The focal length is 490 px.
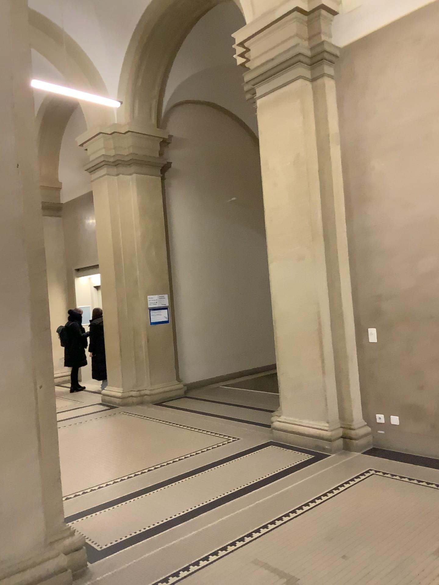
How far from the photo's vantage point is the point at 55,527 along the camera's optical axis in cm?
300

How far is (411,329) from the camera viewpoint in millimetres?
4703

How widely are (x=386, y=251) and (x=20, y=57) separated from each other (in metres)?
3.61

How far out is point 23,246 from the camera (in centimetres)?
294

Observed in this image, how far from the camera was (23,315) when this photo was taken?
9.53ft

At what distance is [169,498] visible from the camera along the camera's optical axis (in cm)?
405

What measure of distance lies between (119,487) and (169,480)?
1.49 ft

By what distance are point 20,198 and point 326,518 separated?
3.00 meters

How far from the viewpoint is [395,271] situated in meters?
4.81

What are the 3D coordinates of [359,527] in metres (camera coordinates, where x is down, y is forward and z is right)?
(1.65, 3.32, 0.96)

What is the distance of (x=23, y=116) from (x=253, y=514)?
3.21 metres

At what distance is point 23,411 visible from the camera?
2867 millimetres

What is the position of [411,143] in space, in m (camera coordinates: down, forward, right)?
(-1.37, 4.67, 1.85)

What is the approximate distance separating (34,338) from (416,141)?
151 inches

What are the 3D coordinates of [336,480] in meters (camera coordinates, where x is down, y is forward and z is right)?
(1.66, 4.16, 1.01)

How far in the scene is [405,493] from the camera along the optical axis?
3809mm

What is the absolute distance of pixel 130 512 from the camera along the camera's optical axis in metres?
3.84
